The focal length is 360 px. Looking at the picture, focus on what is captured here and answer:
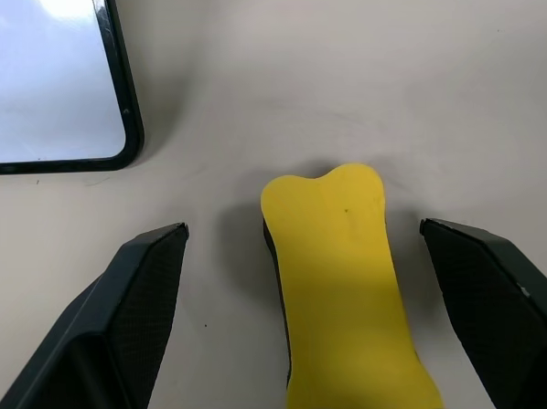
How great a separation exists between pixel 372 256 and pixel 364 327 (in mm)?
18

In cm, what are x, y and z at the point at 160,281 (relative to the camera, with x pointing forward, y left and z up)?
(8.0, 2.5, -1.7)

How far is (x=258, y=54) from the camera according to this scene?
12.0 centimetres

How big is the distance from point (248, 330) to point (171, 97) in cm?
7.9

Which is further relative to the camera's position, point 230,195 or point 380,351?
point 230,195

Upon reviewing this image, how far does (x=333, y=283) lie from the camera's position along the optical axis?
93mm

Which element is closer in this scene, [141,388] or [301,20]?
[141,388]

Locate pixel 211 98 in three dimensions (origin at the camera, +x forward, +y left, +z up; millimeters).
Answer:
(121, 21, 36)

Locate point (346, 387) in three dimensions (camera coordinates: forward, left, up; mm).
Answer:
(85, -17, -43)

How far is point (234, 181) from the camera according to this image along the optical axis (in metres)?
0.12

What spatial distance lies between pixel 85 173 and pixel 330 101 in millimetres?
86

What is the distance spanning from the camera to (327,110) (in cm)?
12.0

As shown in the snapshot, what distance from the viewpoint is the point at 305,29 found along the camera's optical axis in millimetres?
121

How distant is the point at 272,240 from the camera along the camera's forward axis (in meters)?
0.10

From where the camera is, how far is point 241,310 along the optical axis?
0.355 ft

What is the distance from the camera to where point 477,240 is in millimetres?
78

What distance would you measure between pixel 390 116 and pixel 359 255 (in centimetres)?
5.1

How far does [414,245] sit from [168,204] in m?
0.08

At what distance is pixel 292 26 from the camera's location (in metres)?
0.12

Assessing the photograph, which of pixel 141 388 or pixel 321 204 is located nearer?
pixel 141 388

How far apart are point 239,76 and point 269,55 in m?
0.01
